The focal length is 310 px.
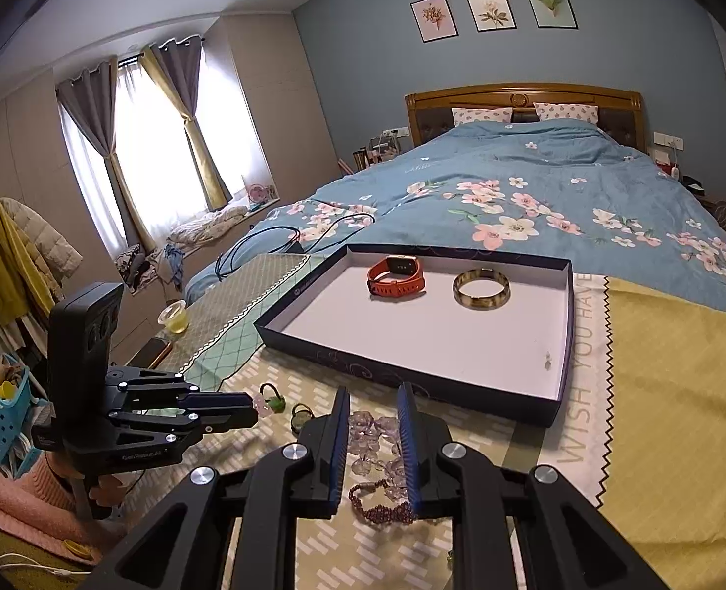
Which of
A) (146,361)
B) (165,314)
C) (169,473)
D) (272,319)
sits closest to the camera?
(169,473)

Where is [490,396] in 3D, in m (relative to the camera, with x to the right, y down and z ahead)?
(0.083, 0.065, 0.178)

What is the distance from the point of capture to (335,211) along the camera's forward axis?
3.559 ft

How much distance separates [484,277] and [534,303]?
0.232 feet

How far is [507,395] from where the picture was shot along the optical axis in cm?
16.9

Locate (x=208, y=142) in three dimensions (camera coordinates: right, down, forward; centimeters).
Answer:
(-133.6, -135.1, 215.4)

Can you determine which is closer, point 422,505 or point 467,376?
point 422,505

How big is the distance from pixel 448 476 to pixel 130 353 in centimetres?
227.5

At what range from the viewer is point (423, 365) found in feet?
0.812

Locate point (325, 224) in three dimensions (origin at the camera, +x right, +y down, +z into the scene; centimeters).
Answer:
(-12.3, -23.0, 97.0)

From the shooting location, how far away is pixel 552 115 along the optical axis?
1377 millimetres

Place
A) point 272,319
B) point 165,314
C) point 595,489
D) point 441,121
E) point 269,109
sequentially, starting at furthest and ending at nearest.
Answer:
point 269,109
point 441,121
point 165,314
point 272,319
point 595,489

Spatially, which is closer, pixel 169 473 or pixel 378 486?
pixel 378 486

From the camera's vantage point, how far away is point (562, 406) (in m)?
0.174

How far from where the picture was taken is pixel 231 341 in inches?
14.05

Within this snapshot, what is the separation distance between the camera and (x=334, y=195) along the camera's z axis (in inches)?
48.83

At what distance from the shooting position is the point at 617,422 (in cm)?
14.3

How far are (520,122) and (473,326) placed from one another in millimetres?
2032

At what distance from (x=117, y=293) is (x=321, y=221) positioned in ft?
2.888

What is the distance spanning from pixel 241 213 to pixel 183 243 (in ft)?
1.768

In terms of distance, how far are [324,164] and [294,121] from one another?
55.4 centimetres

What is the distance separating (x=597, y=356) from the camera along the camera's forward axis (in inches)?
7.70

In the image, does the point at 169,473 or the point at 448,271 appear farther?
the point at 448,271
